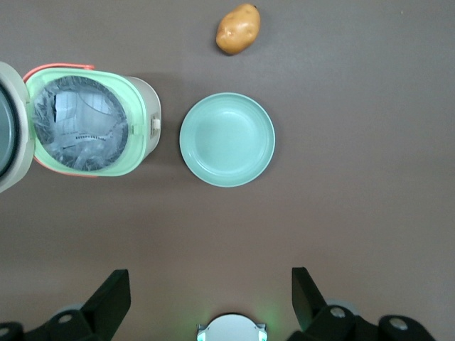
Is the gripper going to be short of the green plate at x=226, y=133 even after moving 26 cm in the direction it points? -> yes
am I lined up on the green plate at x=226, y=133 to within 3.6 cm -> no
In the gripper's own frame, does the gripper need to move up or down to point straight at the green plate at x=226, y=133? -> up
